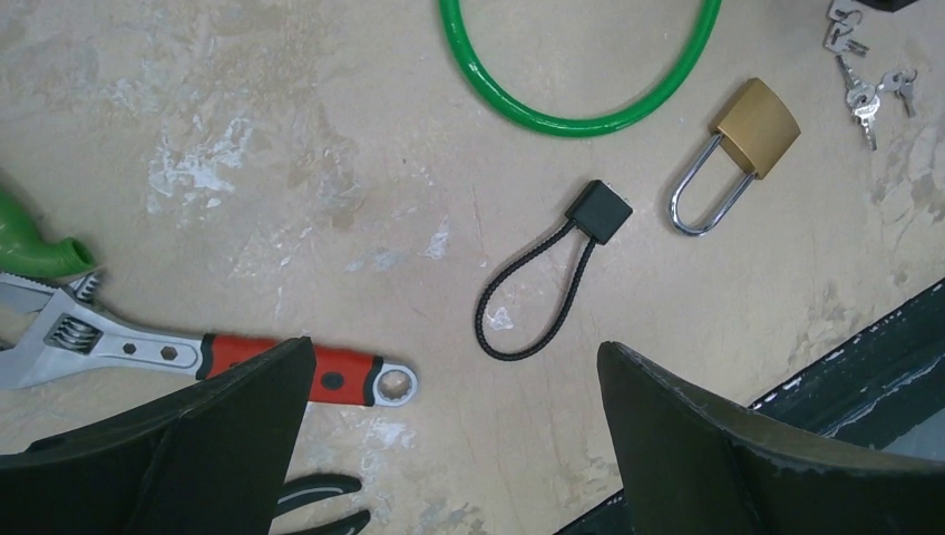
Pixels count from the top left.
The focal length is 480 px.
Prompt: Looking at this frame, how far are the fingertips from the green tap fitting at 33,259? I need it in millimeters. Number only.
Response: 254

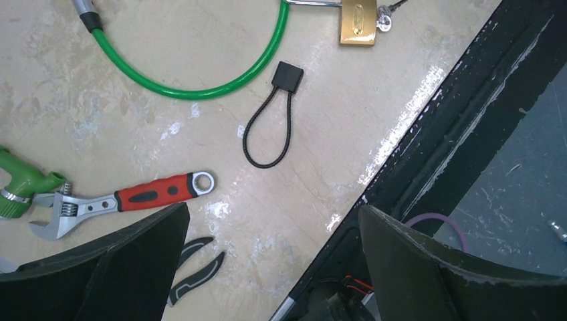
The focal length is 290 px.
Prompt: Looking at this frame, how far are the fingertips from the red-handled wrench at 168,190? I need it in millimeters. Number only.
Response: 271

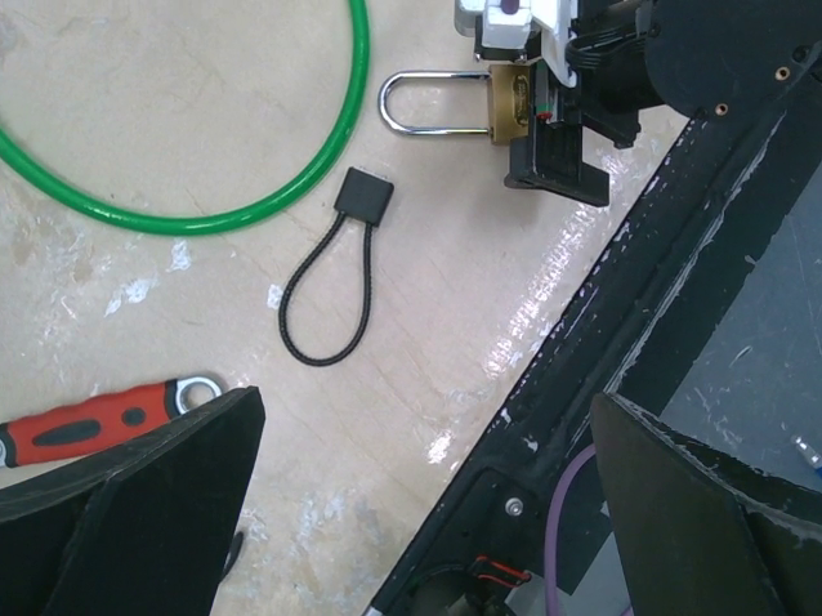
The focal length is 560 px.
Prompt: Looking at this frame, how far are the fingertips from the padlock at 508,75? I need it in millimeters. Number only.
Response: 284

